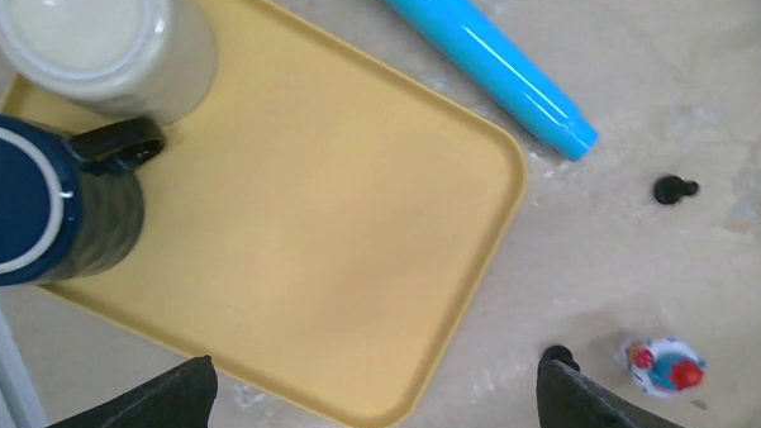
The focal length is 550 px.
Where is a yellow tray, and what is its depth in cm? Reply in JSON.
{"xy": [334, 185], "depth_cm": 35.3}
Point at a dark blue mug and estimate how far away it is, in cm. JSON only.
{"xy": [18, 191], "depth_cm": 25.4}
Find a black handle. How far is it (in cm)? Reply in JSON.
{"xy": [122, 144], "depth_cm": 28.8}
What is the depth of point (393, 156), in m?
0.355
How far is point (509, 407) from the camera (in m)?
0.385
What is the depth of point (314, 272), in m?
0.358
